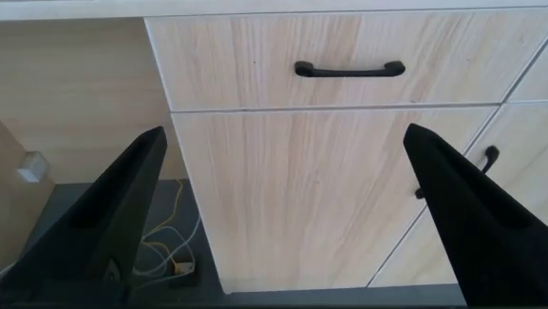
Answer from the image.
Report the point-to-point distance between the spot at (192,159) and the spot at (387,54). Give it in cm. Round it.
Approximately 33 cm
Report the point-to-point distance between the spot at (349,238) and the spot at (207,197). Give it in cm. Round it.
Approximately 39 cm
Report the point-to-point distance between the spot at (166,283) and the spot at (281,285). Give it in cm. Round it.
Approximately 40 cm
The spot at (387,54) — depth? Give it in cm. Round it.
Approximately 37 cm
